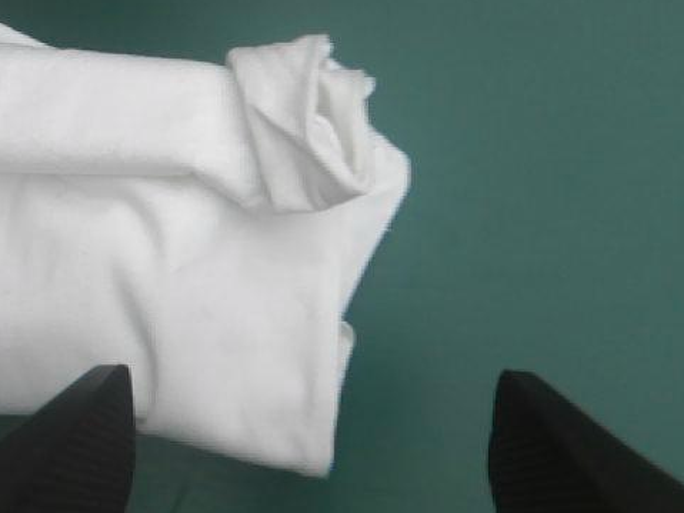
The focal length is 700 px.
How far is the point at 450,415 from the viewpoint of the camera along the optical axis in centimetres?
25.6

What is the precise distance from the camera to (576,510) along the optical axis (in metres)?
0.09

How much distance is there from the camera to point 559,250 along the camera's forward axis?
26.0 cm

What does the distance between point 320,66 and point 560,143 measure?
0.11 meters

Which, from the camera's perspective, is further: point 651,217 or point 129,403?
point 651,217

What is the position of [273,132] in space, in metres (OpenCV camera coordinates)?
(-0.020, -0.036, 0.200)

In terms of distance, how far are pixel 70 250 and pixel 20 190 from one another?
2.8cm

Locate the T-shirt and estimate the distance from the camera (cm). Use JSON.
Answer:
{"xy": [109, 252], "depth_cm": 21.8}

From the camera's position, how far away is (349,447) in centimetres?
25.4

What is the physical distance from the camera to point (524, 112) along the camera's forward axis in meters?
0.26

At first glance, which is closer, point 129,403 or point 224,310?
point 129,403

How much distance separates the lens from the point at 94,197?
0.22 metres

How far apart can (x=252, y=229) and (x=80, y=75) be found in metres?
0.07

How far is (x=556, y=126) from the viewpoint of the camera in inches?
10.28

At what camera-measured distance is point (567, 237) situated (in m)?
0.26

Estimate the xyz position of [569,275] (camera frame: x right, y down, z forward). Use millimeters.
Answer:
(82, 7, 260)

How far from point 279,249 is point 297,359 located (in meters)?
0.04
